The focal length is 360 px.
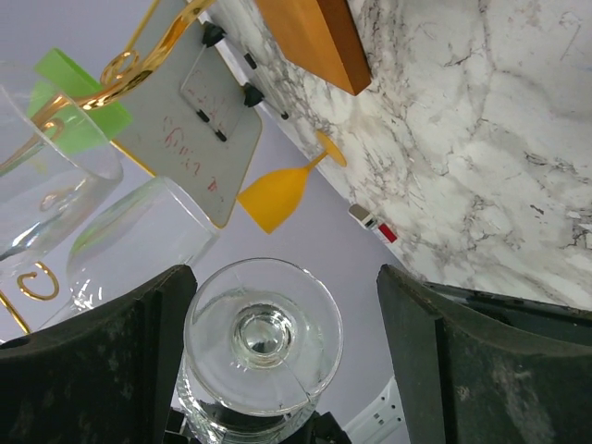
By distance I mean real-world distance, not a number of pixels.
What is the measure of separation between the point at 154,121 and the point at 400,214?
1.304 feet

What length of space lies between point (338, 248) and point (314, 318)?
2.426 ft

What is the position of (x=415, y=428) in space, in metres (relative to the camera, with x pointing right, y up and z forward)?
(0.033, -0.057, 0.100)

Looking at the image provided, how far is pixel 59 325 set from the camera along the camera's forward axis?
85 mm

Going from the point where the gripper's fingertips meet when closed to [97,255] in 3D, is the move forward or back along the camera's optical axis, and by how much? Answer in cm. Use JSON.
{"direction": "forward", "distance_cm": 7.4}

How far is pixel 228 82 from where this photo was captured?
2.311ft

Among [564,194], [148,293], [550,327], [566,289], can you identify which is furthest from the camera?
[550,327]

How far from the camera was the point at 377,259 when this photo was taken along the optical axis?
0.854 meters

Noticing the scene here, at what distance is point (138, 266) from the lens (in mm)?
226

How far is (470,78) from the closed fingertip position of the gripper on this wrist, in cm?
14.9

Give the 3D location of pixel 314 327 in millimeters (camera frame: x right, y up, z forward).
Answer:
(6, -37, 132)

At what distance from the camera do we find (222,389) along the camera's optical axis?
122 mm

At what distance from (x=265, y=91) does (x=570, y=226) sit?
1.937 feet

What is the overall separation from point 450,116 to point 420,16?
70 mm

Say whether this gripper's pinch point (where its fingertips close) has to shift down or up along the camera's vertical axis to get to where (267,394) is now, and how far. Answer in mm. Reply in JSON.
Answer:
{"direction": "down", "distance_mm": 39}

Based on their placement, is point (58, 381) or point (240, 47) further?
point (240, 47)

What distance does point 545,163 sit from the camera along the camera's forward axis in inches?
7.69

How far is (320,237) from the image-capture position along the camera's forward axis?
87.4 cm

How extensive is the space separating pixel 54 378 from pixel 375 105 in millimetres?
315

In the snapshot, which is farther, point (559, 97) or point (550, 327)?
point (550, 327)

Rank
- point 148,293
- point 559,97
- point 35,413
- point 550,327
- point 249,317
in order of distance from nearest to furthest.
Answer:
point 35,413
point 148,293
point 249,317
point 559,97
point 550,327

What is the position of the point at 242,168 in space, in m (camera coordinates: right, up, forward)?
(-0.120, 0.119, 0.776)

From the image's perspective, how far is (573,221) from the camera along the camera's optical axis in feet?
0.691

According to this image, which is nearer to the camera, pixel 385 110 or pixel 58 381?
pixel 58 381

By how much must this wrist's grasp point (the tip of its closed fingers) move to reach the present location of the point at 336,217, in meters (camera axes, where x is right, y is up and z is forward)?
(0.096, 0.036, 0.727)

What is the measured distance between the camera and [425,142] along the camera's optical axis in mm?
297

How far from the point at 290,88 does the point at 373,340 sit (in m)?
0.589
